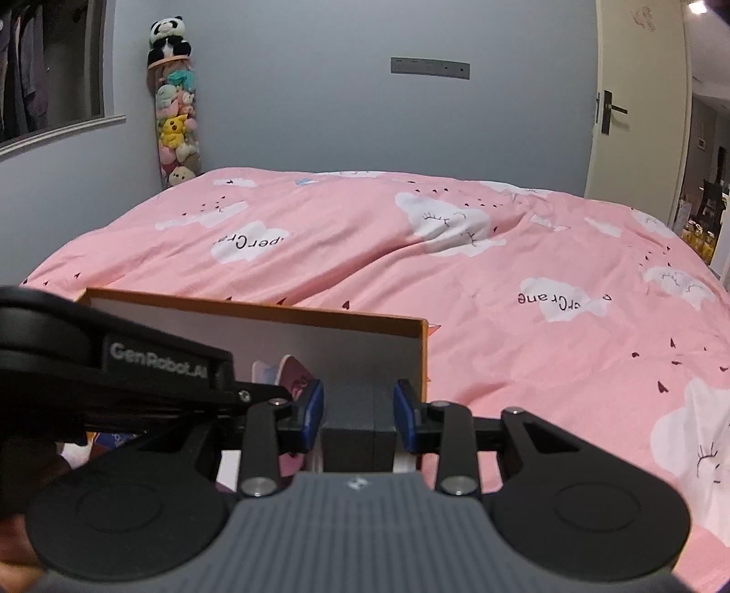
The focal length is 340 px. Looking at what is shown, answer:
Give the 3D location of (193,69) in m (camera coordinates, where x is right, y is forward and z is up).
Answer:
(-1.045, 1.566, 1.489)

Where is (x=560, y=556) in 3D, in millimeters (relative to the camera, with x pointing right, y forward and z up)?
(30, 34, -38)

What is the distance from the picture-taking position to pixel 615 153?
54.75 inches

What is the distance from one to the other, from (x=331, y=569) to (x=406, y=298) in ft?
1.397

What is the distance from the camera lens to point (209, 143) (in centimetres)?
184.4

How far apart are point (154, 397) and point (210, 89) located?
2.250 meters

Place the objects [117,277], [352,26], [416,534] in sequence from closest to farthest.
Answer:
[416,534] → [117,277] → [352,26]

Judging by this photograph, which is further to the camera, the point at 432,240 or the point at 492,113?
the point at 492,113

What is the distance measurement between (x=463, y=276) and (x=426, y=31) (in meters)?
1.684

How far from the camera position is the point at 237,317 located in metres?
0.222

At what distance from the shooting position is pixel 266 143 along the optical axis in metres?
1.821

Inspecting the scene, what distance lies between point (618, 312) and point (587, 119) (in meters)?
1.714

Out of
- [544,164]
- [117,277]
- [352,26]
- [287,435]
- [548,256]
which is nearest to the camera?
[287,435]

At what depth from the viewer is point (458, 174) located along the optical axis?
5.770 ft

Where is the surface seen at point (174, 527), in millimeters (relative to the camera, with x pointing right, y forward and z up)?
(-30, 41, -36)

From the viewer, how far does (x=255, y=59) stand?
1.542m

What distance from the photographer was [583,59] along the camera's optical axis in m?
1.213

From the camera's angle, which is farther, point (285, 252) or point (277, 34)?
point (277, 34)

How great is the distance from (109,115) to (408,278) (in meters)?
1.952

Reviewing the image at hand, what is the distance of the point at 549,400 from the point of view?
0.239 m

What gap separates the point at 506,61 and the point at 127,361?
6.740 ft

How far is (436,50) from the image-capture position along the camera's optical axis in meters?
1.427

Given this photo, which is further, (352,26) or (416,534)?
(352,26)
